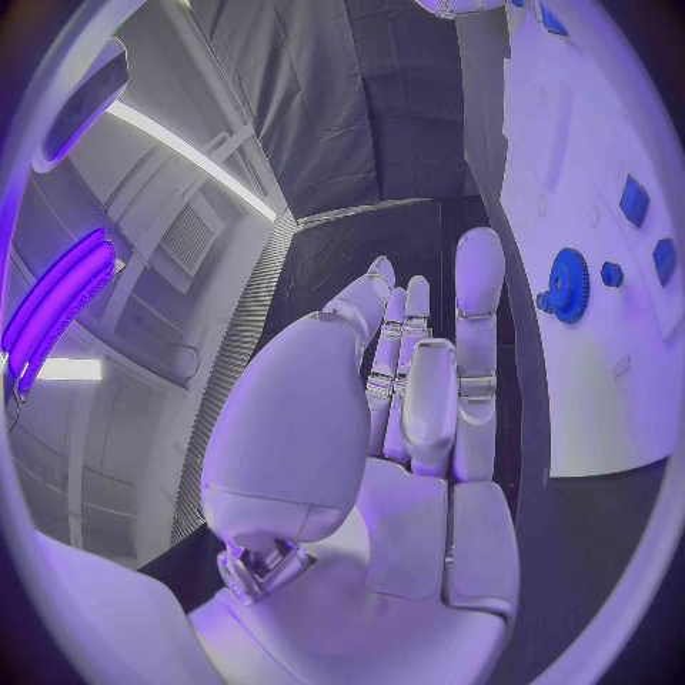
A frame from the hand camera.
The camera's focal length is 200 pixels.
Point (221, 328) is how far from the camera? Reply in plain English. 4.9 feet.
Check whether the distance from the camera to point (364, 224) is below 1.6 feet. No.
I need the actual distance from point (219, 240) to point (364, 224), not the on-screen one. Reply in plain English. ~4.9 feet
